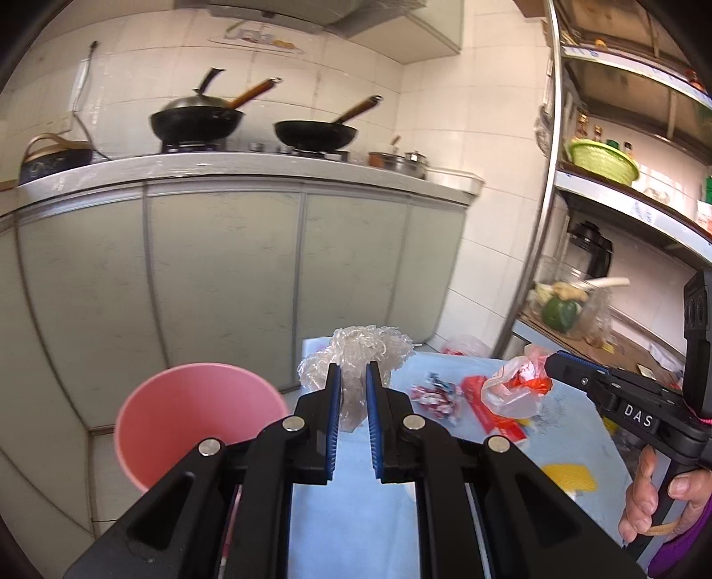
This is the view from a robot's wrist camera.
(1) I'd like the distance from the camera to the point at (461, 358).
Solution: The camera is 459 millimeters from the point at (461, 358).
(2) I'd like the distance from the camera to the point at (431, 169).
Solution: The camera is 1088 millimeters from the point at (431, 169).
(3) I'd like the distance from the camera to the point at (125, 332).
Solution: The camera is 503 millimeters from the point at (125, 332).
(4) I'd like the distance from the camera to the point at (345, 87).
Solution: The camera is 1073 millimeters from the point at (345, 87).
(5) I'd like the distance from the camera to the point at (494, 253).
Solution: The camera is 1036 millimeters from the point at (494, 253).
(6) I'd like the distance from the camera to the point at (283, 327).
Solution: The camera is 800 millimeters from the point at (283, 327).
